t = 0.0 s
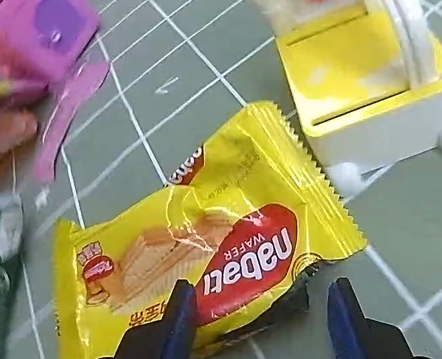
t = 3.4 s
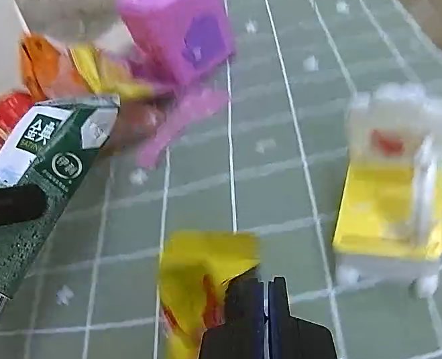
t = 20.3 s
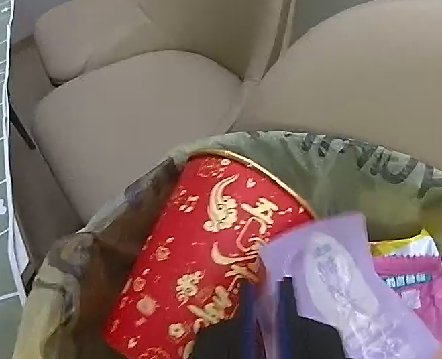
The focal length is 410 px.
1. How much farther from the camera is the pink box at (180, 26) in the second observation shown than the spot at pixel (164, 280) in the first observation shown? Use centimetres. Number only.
19.9
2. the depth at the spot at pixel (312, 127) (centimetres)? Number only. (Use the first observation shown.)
12.8
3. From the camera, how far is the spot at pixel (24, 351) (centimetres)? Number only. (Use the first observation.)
18.0
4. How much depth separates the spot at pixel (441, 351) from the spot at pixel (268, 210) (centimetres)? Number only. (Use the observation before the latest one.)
9.0
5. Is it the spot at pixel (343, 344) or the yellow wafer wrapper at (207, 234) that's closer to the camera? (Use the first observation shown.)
spot at pixel (343, 344)
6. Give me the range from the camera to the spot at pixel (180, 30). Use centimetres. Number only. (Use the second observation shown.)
33.2
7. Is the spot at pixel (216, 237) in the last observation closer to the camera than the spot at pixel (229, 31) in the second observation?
Yes.
